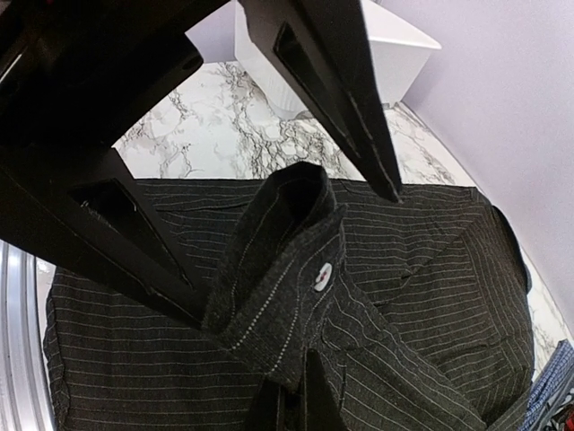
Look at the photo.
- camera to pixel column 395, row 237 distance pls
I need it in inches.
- 14.8 in
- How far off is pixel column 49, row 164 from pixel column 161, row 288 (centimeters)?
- 4.4 cm
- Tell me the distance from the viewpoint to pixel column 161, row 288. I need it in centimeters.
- 7.5 cm
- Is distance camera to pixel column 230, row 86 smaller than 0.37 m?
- No
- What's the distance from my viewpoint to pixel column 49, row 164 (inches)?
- 2.5 in
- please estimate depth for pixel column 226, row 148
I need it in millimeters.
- 431 mm
